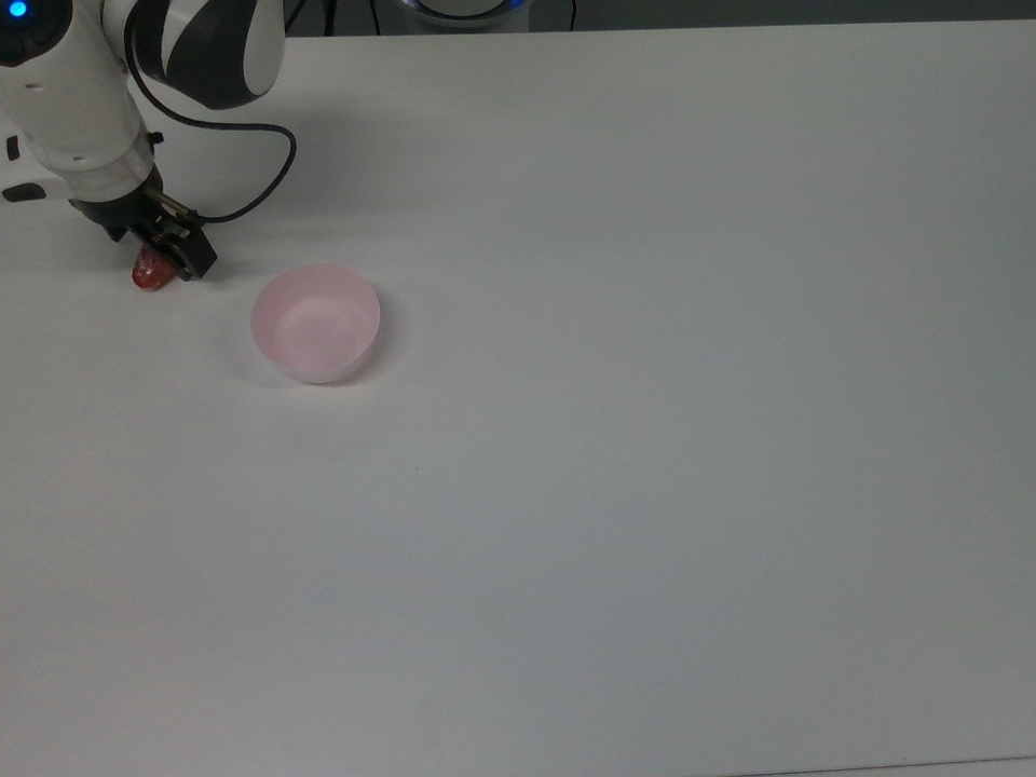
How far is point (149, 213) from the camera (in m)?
0.840
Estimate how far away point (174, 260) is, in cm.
90.7
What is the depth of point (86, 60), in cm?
66.1
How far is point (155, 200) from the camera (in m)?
0.838
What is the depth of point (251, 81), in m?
0.723
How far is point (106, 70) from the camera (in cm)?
68.5
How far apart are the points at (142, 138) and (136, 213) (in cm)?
8.3
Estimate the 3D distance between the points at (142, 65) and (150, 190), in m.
0.131
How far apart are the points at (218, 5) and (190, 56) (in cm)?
4.2
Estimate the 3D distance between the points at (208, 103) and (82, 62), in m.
0.095
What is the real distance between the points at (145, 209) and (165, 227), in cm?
3.3
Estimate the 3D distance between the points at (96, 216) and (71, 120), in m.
0.149
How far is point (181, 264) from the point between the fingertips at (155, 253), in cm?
7.2
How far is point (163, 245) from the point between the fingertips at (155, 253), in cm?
7.5
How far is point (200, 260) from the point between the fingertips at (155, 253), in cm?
8.6
